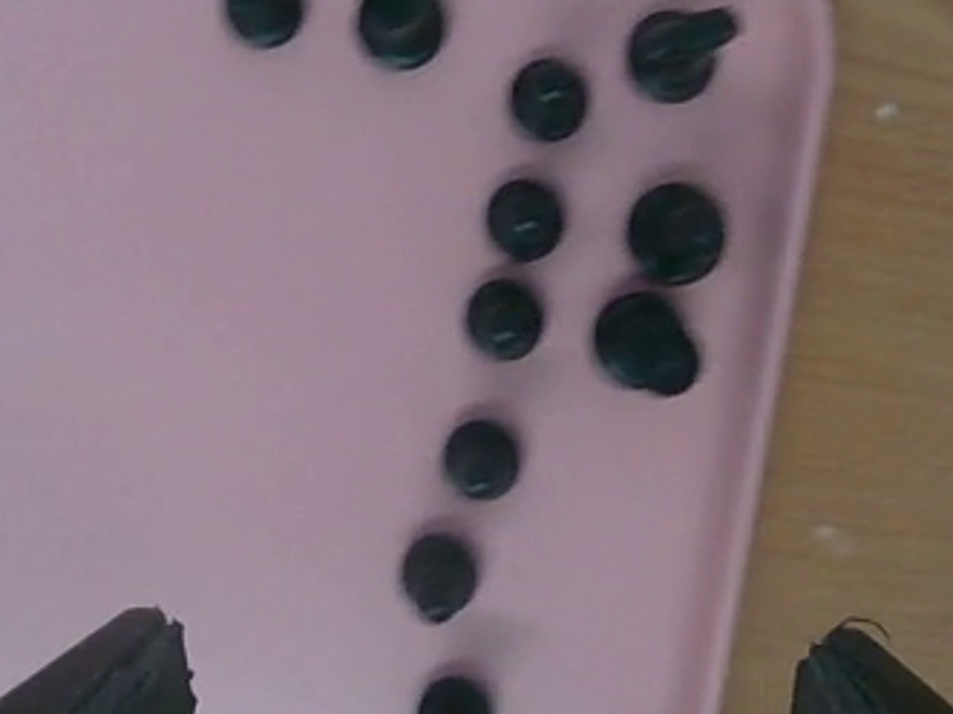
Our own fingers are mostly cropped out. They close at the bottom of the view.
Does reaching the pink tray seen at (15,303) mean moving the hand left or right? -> Left
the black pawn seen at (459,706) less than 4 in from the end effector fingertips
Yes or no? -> No
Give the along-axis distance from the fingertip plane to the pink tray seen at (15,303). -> 12.5 cm
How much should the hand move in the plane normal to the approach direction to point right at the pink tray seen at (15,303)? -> Left by 9.6 cm and down by 2.7 cm
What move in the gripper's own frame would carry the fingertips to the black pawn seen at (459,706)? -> Left by 0.8 cm, down by 9.7 cm and forward by 9.1 cm
